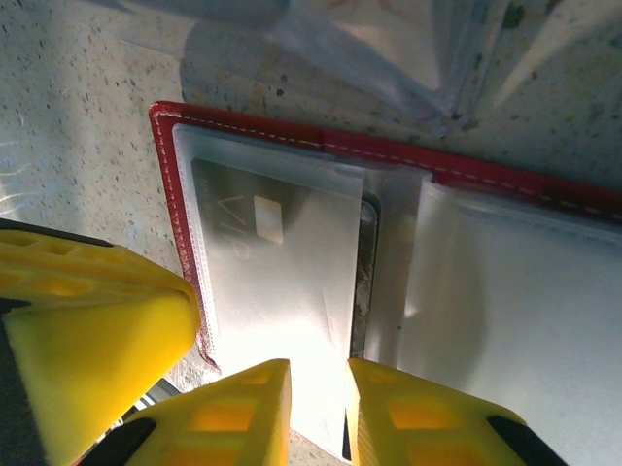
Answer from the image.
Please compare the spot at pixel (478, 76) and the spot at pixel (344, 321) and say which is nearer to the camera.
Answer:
the spot at pixel (478, 76)
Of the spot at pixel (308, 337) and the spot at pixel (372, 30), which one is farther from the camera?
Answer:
the spot at pixel (308, 337)
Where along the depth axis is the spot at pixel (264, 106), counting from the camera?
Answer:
90 mm
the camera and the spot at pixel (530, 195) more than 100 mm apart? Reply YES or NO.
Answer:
NO
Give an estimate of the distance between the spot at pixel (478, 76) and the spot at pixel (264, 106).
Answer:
49 mm
